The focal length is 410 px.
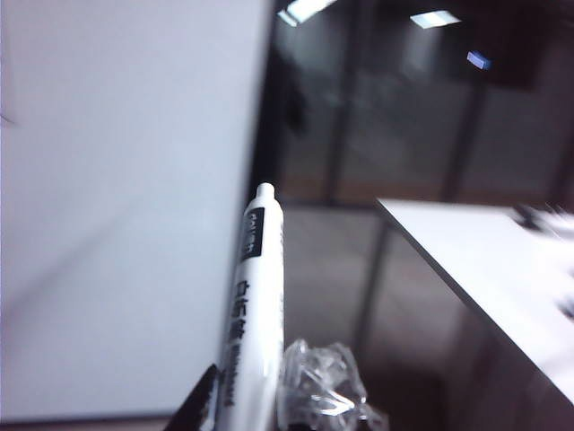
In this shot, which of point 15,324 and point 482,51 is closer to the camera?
point 15,324

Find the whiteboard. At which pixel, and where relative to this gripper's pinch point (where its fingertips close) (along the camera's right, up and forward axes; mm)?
(117, 225), offset (-178, 25, 342)

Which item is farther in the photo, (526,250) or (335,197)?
(335,197)

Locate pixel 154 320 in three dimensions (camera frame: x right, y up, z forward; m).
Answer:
(-0.164, -0.126, 0.489)

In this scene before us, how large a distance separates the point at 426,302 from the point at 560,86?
2193 mm

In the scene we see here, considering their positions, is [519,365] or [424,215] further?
[424,215]

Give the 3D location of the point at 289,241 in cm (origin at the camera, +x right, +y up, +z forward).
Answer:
(-2.0, -18.5, 280.9)

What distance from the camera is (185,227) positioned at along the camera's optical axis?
453 mm

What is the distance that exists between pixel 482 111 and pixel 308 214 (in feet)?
5.189

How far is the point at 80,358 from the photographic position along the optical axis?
48.8cm

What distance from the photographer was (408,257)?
2821 mm

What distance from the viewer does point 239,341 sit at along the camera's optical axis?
0.325 feet

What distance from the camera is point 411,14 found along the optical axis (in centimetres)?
291.6

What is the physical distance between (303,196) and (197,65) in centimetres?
298.7

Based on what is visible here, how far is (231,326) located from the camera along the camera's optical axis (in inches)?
4.14

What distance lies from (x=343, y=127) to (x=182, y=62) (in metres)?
2.896

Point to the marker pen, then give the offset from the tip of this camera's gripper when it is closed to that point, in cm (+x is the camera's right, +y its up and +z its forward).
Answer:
(247,323), offset (-0.2, 1.0, 0.7)

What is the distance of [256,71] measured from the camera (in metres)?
0.408

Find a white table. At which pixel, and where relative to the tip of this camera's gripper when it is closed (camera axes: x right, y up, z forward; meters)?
(484,260), offset (0.460, -0.072, 0.863)

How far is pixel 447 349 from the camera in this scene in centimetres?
194.1
